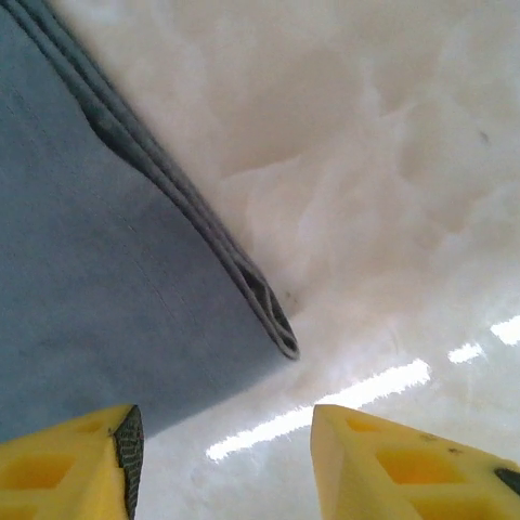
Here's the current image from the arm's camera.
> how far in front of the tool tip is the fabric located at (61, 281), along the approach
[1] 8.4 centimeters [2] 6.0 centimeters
2
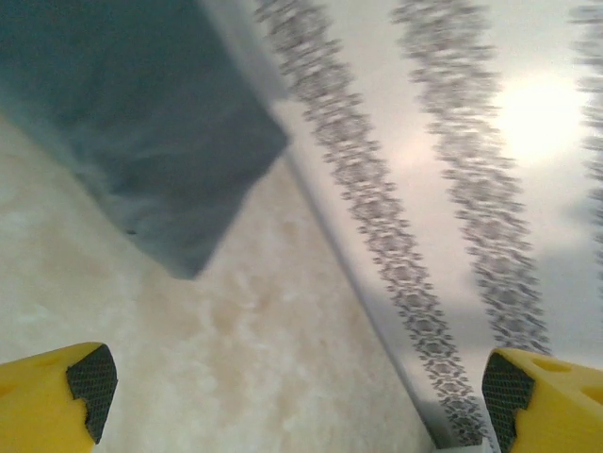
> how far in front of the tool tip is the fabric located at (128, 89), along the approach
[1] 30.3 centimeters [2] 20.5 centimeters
2
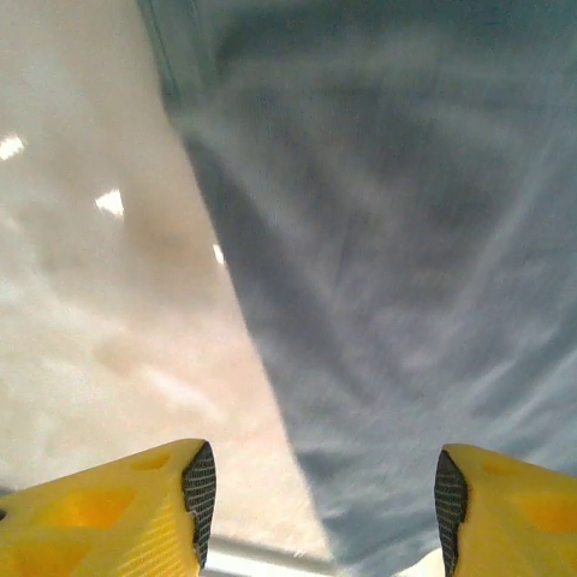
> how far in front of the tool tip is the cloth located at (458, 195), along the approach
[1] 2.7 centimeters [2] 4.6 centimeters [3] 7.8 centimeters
2
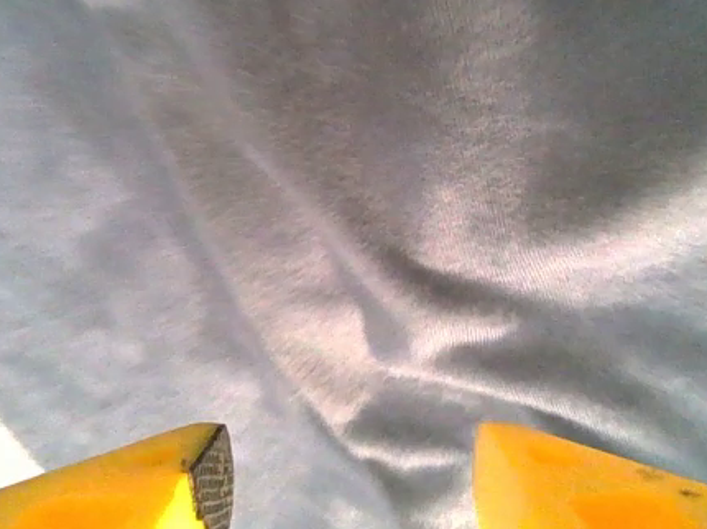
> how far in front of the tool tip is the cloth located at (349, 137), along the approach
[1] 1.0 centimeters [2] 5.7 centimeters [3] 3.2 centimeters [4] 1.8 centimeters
2
